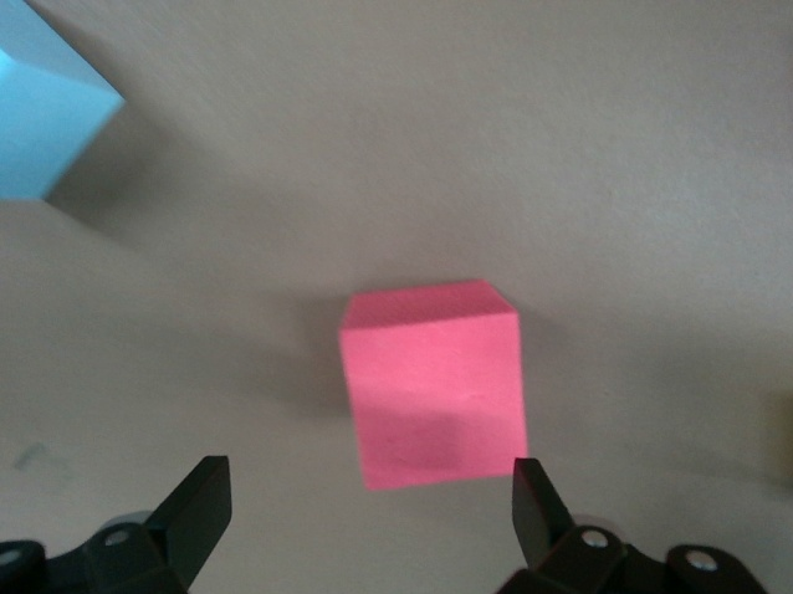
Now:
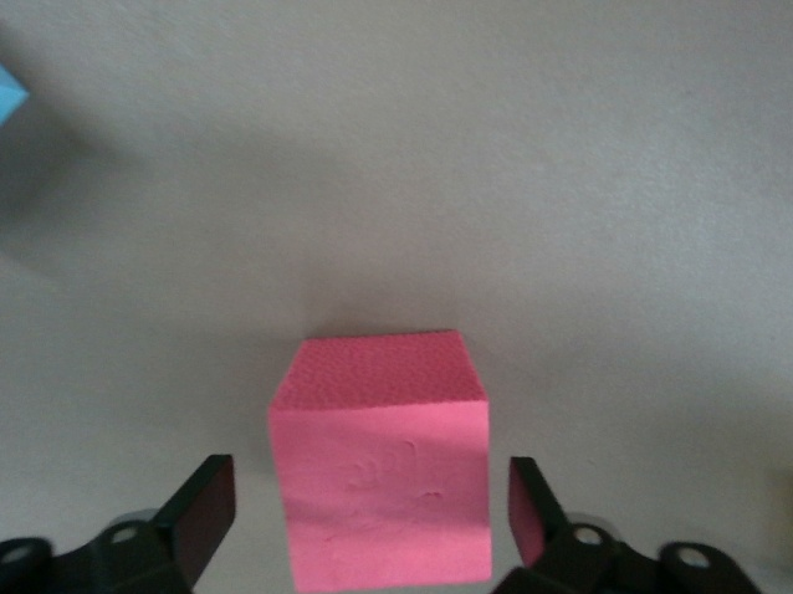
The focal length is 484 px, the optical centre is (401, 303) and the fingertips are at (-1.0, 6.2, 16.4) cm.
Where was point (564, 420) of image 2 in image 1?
[580, 356]
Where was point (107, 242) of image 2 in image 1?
[187, 220]
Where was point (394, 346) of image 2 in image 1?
[433, 291]
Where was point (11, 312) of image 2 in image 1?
[107, 284]
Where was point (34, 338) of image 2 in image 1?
[126, 306]
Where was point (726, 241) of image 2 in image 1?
[708, 190]
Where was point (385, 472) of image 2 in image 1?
[436, 379]
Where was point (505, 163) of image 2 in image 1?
[516, 134]
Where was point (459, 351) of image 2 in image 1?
[487, 290]
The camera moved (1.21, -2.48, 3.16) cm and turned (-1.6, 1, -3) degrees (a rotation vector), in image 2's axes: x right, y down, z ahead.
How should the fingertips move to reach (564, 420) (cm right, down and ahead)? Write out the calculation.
Same point in image 1: (580, 356)
Lens distortion: small
With the camera's turn undone = (580, 356) rotated by (1.6, -1, 3) degrees = (567, 351)
Shift in y = 351 - 420 = -69 px
Pixels from centre = 351 - 303 = 48 px
Depth = (focal length * move down - pixels from centre * move ahead) / shift = (484 * (-2.48) - 48 * 3.16) / (-69) = (-1200.32 - 151.68) / (-69) = -1352 / (-69) = 19.6 cm
Right of the camera = (x - centre x) * depth / focal length = (564 - 401) * 19.6 / 484 = 6.6 cm
Down from the camera = (y - centre y) * depth / focal length = (420 - 303) * 19.6 / 484 = 4.7 cm
From the fingertips = (right, down, depth) - fingertips = (6.6, 4.7, 19.6) - (-1.0, 6.2, 16.4) = (7.6, -1.5, 3.2) cm
Would the fingertips close on that exact spot? no
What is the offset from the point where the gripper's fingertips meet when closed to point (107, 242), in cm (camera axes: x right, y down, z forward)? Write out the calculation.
Same point in image 1: (187, 220)
Lens distortion: small
With the camera's turn undone = (187, 220) rotated by (1.6, -1, 3) degrees = (181, 194)
Shift in x = 181 - 107 = 74 px
Pixels from centre = 181 - 401 = -220 px
Depth = (focal length * move right - pixels from centre * move ahead) / shift = (484 * 1.21 - (-220) * 3.16) / 74 = (585.64 - (-695.2)) / 74 = 1280.84 / 74 = 17.3 cm
Right of the camera = (x - centre x) * depth / focal length = (107 - 401) * 17.3 / 484 = -10.5 cm
Down from the camera = (y - centre y) * depth / focal length = (242 - 303) * 17.3 / 484 = -2.2 cm
From the fingertips = (right, down, depth) - fingertips = (-10.5, -2.2, 17.3) - (-1.0, 6.2, 16.4) = (-9.5, -8.4, 0.9) cm
Would the fingertips close on that exact spot? no
